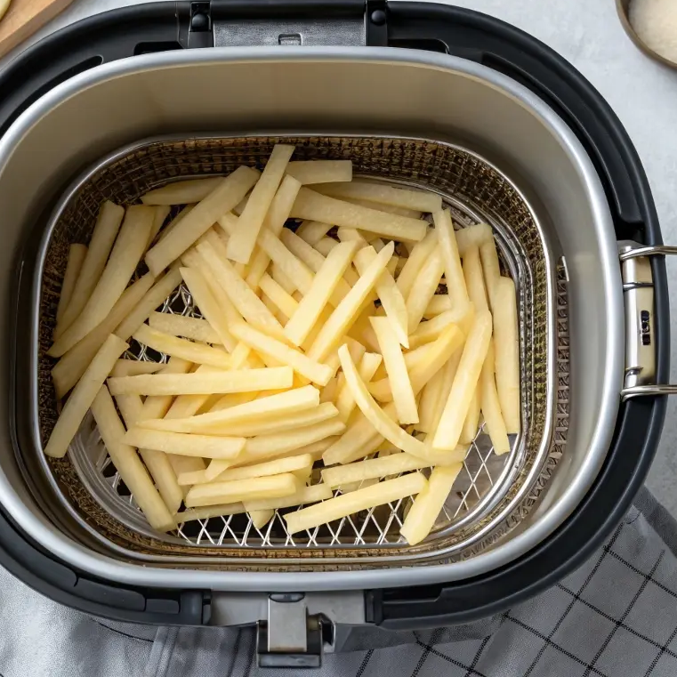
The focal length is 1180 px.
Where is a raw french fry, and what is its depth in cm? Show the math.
Location: (205, 382)
Endpoints: (108, 384), (292, 378)
Apparent span = √((292 − 108)² + (384 − 378)²) = 184 px
Actual span ≈ 8.0 cm
Distance from the camera = focal length × actual span / apparent span = 1180 × 8.0 / 184 = 51.3 cm
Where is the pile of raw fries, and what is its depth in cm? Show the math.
Location: (288, 346)
Endpoints: (52, 346), (516, 350)
Apparent span = √((516 − 52)² + (350 − 346)²) = 464 px
Actual span ≈ 20.6 cm
Distance from the camera = focal length × actual span / apparent span = 1180 × 20.6 / 464 = 52.4 cm
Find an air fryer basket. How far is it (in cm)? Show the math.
Location: (363, 531)
Endpoints: (30, 351), (564, 373)
Apparent span = √((564 − 30)² + (373 − 351)²) = 534 px
Actual span ≈ 24.0 cm
Distance from the camera = focal length × actual span / apparent span = 1180 × 24.0 / 534 = 53.0 cm
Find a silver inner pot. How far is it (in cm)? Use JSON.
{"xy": [281, 105], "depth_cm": 51.7}
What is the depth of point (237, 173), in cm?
53.9
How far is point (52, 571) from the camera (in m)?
0.452
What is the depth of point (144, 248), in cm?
54.0
